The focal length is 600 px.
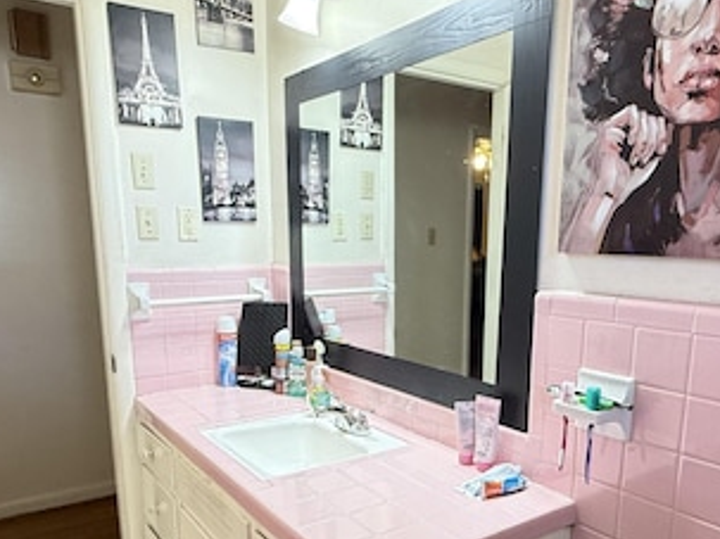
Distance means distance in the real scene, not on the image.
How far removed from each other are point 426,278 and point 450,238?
0.46 feet

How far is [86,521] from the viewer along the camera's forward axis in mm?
2838

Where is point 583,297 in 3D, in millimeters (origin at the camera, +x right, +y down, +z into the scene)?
(453, 68, 1204)

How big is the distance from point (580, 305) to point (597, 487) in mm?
374

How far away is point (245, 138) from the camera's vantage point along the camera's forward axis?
2318 millimetres

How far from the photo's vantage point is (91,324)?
10.1 ft

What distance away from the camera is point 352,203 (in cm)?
198

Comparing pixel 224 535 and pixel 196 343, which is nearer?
pixel 224 535

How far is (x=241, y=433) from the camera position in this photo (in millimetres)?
1706

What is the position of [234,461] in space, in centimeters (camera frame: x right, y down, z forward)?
(-30, 48, 142)

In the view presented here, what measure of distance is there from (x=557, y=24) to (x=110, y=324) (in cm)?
164

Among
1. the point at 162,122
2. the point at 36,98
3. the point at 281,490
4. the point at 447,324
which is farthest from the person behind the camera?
the point at 36,98

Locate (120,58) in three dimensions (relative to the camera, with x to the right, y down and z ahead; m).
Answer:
(-0.75, -0.64, 2.11)

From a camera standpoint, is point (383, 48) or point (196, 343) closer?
point (383, 48)

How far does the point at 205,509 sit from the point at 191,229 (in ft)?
3.49

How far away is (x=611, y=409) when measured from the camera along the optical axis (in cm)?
109

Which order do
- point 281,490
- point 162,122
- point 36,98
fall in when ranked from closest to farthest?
point 281,490 → point 162,122 → point 36,98

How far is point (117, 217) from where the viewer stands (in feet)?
6.85

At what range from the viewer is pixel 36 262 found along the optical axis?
295cm

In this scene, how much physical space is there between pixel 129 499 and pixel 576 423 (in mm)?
1697

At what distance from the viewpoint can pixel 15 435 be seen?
9.53ft

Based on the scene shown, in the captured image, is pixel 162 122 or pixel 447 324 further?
pixel 162 122

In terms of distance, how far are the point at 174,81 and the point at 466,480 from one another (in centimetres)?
164
